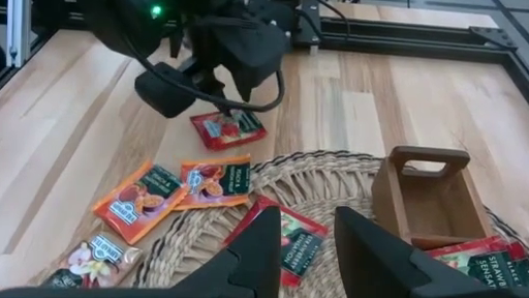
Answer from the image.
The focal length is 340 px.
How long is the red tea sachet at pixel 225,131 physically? Roughly 7.3 cm
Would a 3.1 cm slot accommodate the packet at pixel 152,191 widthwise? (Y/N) N
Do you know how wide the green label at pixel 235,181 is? Roughly 3.0 cm
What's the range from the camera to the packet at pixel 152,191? Roughly 33.5 cm
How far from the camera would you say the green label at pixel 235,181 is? Roughly 34.4 cm
